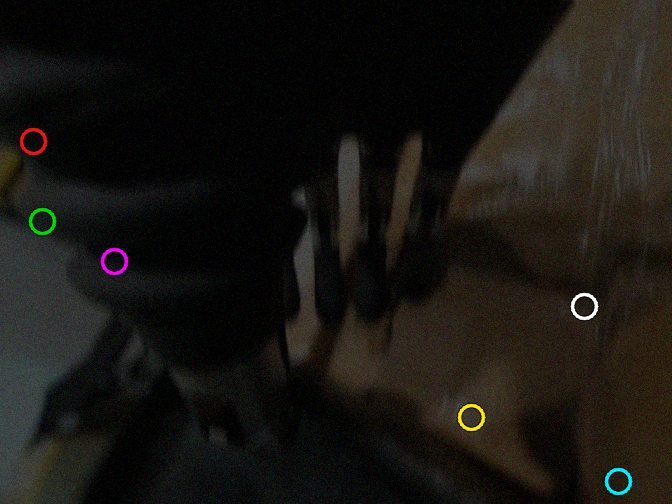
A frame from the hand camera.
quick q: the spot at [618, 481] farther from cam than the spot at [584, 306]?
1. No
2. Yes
1.

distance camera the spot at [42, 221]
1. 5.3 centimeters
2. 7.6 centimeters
1.

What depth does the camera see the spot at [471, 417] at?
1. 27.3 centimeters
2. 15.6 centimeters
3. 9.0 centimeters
2.

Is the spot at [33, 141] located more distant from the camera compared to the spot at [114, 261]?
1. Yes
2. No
2.

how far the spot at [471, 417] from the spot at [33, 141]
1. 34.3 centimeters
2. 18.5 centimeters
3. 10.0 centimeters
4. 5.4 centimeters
2.

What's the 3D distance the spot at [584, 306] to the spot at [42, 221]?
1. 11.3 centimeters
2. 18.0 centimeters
2.

